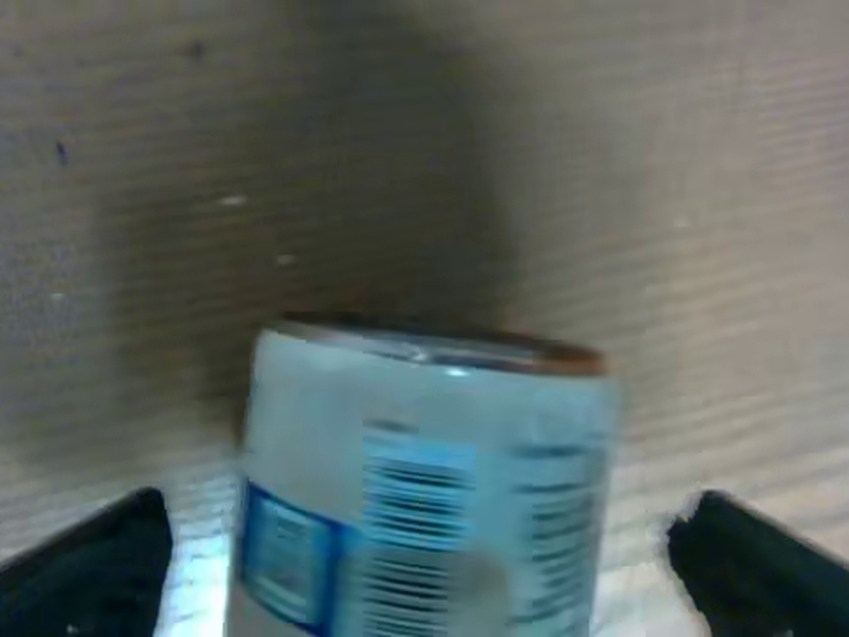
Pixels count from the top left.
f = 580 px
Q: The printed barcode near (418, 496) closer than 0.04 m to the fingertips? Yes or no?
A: yes
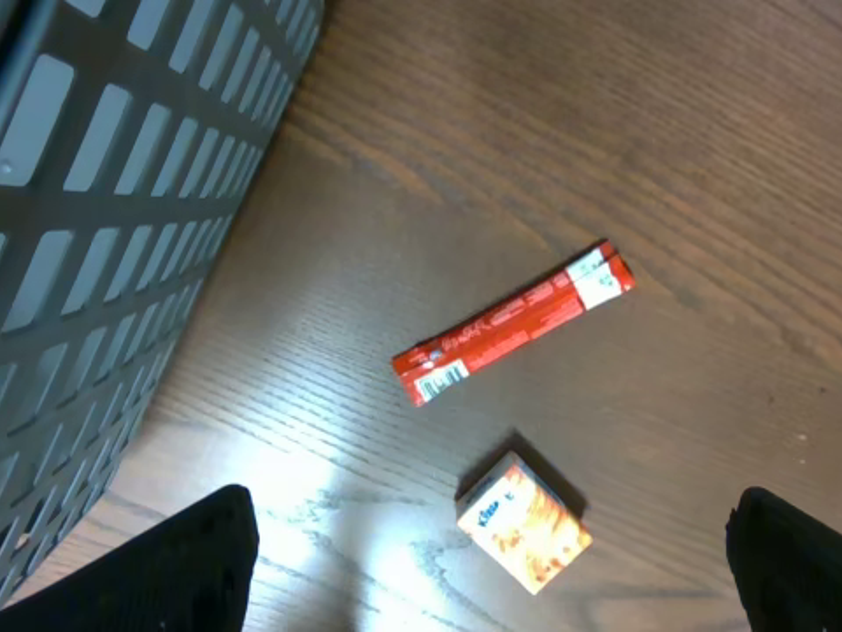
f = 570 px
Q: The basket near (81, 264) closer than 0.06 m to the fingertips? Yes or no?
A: no
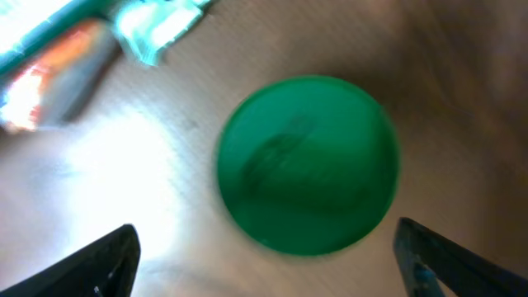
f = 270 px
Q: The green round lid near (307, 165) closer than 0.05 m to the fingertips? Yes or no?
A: yes
